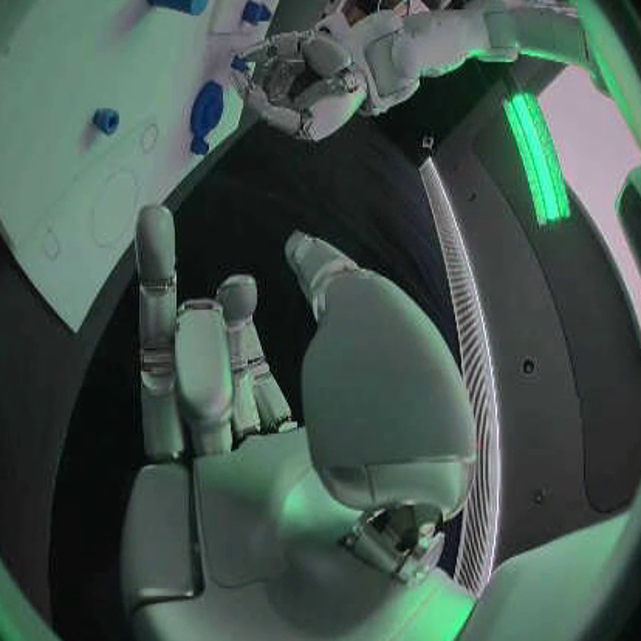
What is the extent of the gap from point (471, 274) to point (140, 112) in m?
2.471

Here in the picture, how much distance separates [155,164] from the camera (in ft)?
0.491

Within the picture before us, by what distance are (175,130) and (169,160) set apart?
0.030m

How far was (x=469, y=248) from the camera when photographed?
1.919m

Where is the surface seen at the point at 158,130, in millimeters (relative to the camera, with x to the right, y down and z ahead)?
(-152, -146, 126)

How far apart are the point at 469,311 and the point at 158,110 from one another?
2.318 metres

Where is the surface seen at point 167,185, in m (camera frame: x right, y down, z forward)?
(-0.189, -0.136, 0.193)

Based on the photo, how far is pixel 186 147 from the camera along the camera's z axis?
0.631 ft

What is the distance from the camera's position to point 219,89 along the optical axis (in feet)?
0.564

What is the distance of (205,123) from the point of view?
0.604 ft

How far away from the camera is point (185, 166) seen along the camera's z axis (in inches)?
8.34

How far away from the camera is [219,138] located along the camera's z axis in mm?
277

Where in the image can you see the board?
(44,110)

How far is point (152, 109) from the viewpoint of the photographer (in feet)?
0.338
